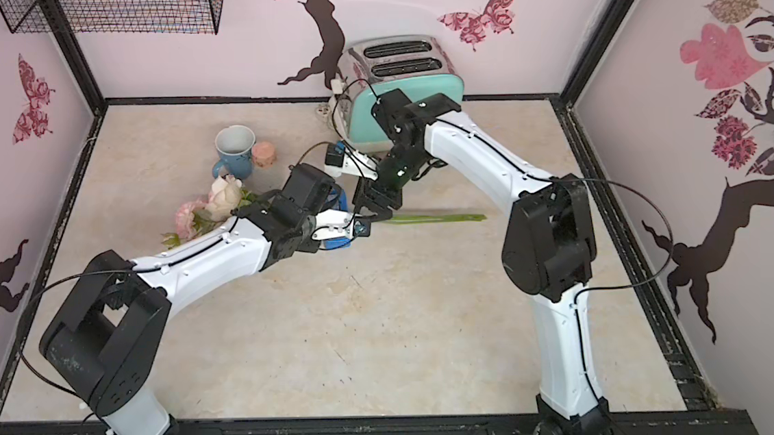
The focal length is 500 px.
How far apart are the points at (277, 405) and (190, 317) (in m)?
0.219
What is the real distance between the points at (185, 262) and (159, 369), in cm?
42.6
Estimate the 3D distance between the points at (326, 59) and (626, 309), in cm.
78.8
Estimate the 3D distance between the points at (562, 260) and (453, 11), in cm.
68.9
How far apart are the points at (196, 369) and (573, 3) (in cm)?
107.3
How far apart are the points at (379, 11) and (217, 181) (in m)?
0.535
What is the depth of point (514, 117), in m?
1.211
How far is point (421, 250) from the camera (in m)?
0.983
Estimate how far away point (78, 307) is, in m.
0.471
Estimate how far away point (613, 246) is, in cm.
98.1
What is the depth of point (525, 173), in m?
0.596
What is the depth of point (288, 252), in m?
0.675
